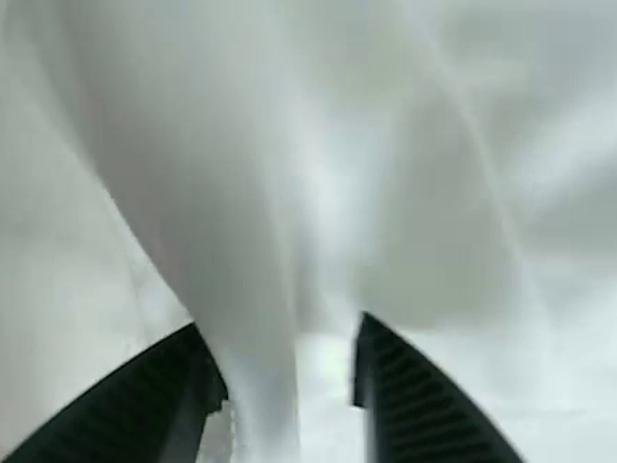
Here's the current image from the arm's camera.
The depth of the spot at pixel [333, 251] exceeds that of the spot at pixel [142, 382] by 2.3 cm.
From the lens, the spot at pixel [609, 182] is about 12.1 cm away.
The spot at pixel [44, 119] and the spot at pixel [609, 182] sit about 10.6 cm from each other.
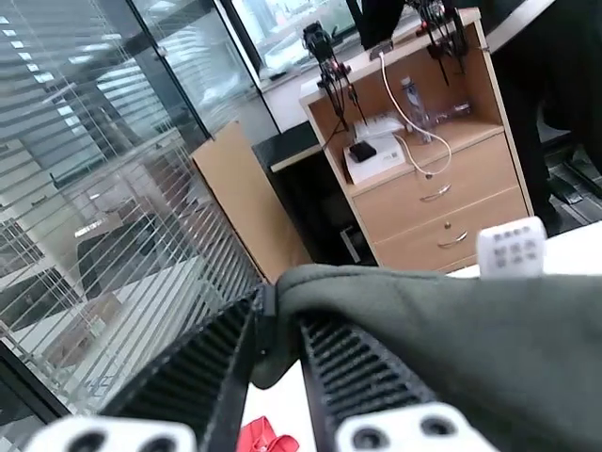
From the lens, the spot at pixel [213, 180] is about 134.8 cm away.
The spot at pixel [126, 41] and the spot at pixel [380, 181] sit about 88.5 cm from each other.
